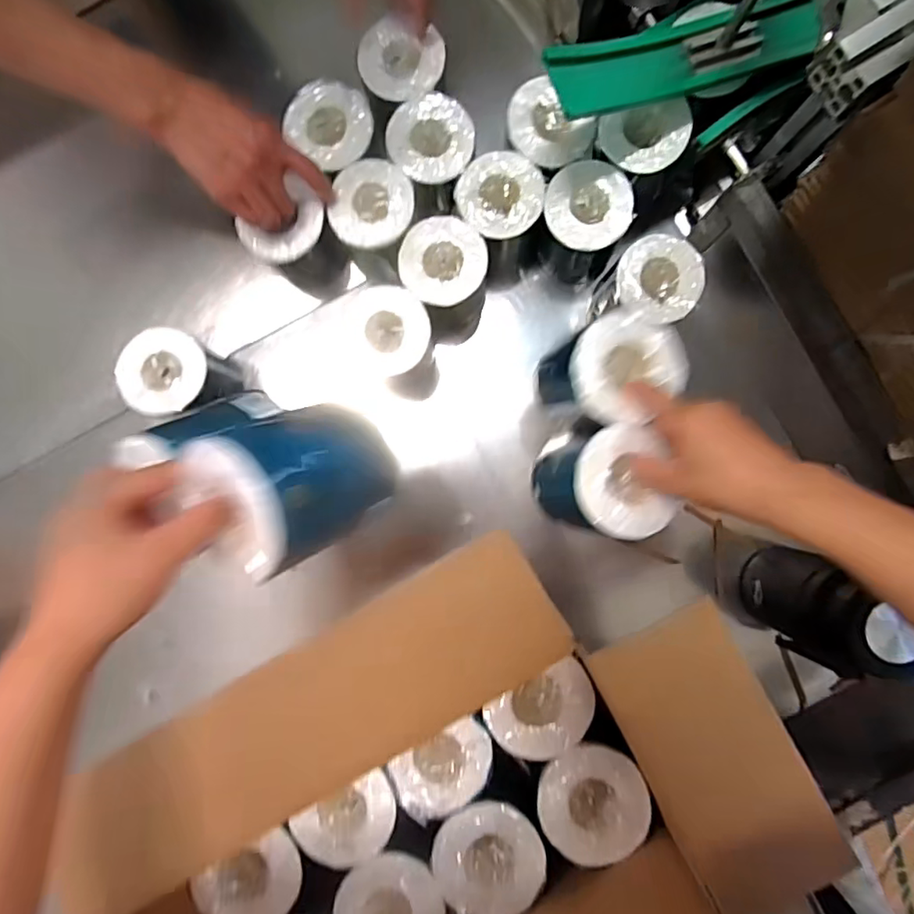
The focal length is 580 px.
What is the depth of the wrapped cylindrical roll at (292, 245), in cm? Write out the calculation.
Endpoints: (289, 174), (333, 298)
Real span ≈ 15.5 cm
Apparent span = √((333 − 289)² + (298 − 174)²) = 132 px
Distance = focal length × real span ÷ apparent span = 580 × 15.5 ÷ 132 = 68.1 cm
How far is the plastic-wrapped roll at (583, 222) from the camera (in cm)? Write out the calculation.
Endpoints: (583, 159), (583, 282)
Real span ≈ 14.1 cm
Apparent span = 282 − 159 = 123 px
Distance = focal length × real span ÷ apparent span = 580 × 14.1 ÷ 123 = 66.5 cm
